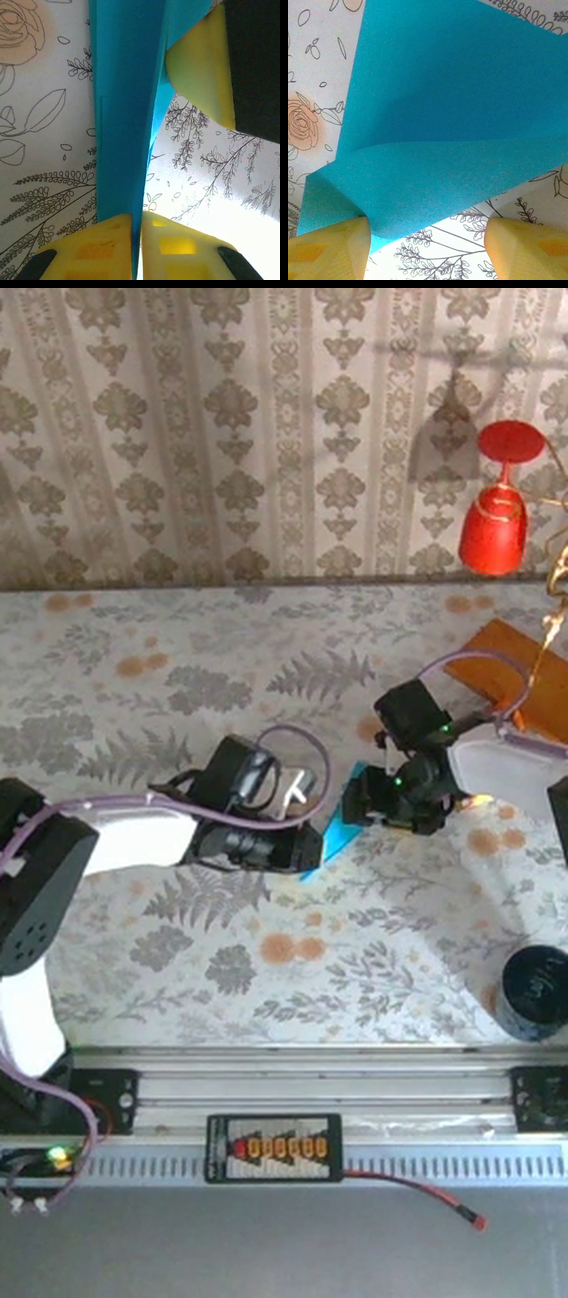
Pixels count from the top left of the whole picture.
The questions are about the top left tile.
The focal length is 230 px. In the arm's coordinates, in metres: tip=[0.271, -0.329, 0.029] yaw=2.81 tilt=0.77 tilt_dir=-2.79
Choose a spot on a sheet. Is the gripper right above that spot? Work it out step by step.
Sheet: pixel (125, 117)
Spot straight below the gripper: (120, 215)
Offset right in the picture: about -0.002 m
Offset up in the picture: about 0.044 m
Picture right, in the arm's axes = (cos(yaw), sin(yaw)) = (cos(2.81), sin(2.81)) = (-0.946, 0.326)
Picture up, in the arm's axes = (-sin(yaw), cos(yaw)) = (-0.326, -0.946)
Move = offset right * picture right + offset up * picture up = -0.002 * (-0.946, 0.326) + 0.044 * (-0.326, -0.946) = (-0.012, -0.042) m
Target = tip + move = (0.271, -0.329) + (-0.012, -0.042) = (0.259, -0.371) m
Length of the move = sqrt((-0.012)^2 + (-0.042)^2) = 0.044 m
Lined up (within 0.02 m)? 0.044 >= 0.02, so no
